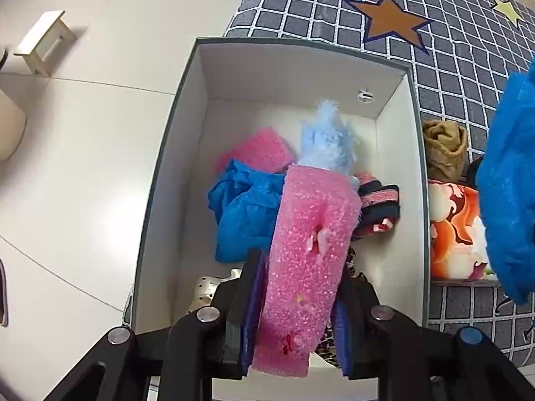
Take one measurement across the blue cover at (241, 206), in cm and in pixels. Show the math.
Real size ≈ 8.2 cm
Endpoints: (229, 262), (251, 168)
Apparent size = sqrt((251 - 229)^2 + (262 - 168)^2) = 97 px
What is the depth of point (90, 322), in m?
0.69
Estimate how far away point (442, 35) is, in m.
0.41
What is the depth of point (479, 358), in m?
0.06
